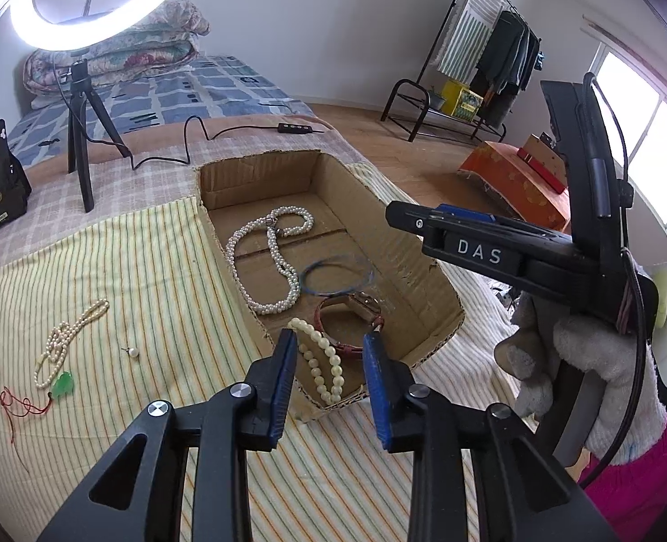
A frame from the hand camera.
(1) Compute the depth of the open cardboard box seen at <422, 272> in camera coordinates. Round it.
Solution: 0.27 meters.
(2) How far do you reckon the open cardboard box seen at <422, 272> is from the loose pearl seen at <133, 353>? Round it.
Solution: 0.28 meters.
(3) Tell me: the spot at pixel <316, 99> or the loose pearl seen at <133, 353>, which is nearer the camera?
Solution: The loose pearl seen at <133, 353>.
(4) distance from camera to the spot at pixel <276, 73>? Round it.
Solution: 1.34 meters.
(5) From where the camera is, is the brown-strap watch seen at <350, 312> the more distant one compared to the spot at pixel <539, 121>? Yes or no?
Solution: No.
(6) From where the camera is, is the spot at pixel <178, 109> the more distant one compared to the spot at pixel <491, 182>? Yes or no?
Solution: No.
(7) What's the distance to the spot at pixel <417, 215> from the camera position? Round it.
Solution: 0.16 meters.
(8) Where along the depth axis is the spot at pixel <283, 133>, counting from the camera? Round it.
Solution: 0.49 meters.
